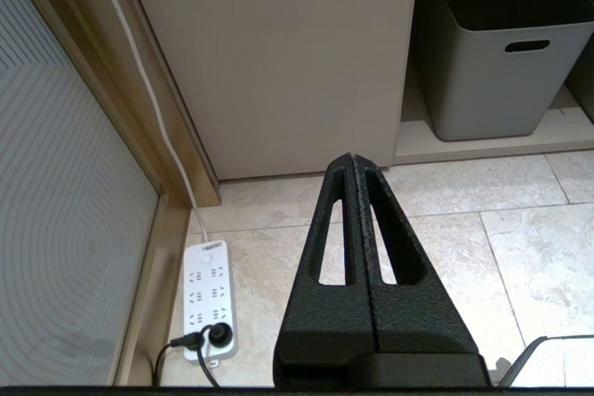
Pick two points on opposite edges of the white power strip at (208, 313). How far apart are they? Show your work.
True span ≈ 24.0 cm
Endpoints: (202, 243), (213, 366)
Span in pixels = √((213 - 202)² + (366 - 243)²) = 123 px
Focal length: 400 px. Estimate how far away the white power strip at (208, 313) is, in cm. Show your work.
Depth = focal length × true span / span in pixels = 400 × 24.0 / 123 = 78.0 cm
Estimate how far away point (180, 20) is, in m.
0.608
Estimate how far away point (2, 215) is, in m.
0.412
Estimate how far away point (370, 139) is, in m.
0.857
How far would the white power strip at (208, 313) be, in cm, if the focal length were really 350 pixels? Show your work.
Depth = focal length × true span / span in pixels = 350 × 24.0 / 123 = 68.3 cm
